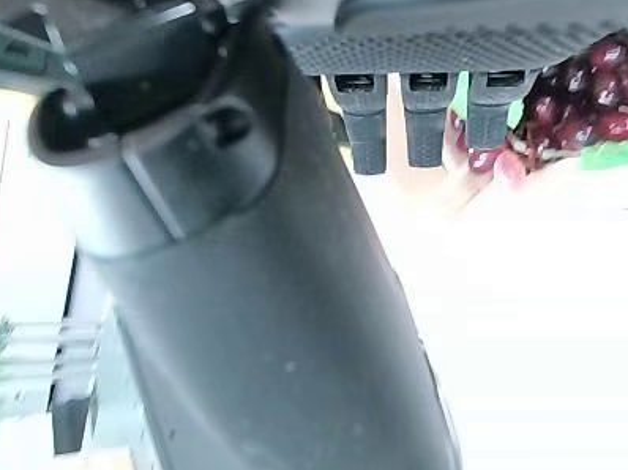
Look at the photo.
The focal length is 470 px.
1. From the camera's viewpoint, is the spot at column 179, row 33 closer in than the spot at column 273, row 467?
Yes.
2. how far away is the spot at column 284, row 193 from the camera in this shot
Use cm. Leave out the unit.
6.2
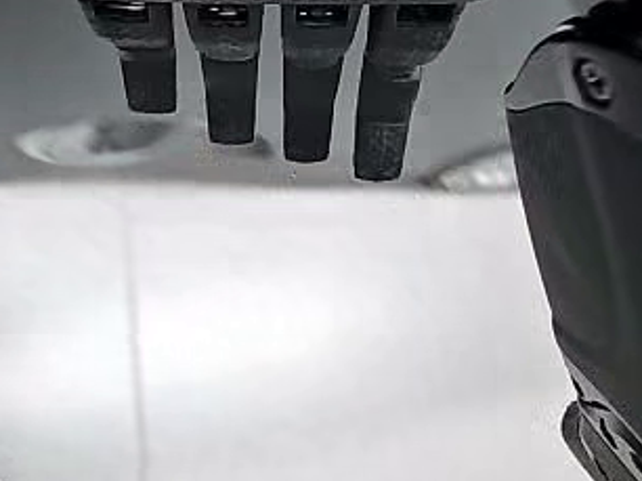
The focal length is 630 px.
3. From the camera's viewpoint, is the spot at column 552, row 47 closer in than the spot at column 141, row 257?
Yes.
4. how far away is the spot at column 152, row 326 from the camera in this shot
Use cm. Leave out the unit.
54.1
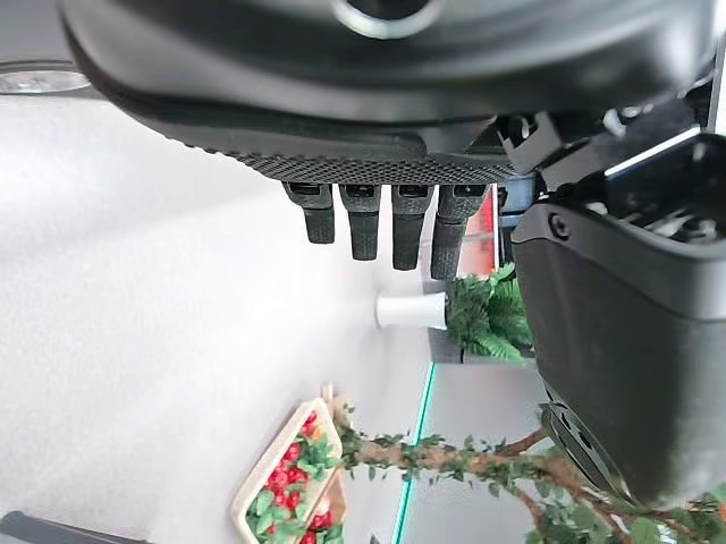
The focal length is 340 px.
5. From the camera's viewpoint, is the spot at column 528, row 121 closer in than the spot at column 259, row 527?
Yes.
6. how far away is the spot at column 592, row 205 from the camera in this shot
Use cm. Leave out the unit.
6.4
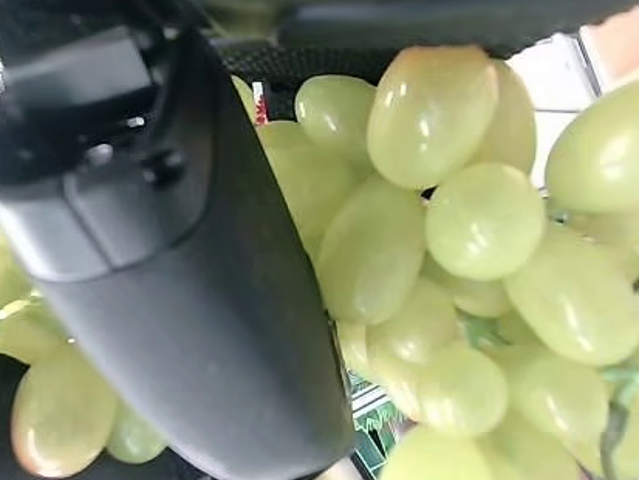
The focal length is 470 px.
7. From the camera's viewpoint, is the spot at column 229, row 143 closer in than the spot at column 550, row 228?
Yes.
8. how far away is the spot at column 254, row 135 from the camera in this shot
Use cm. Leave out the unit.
7.0
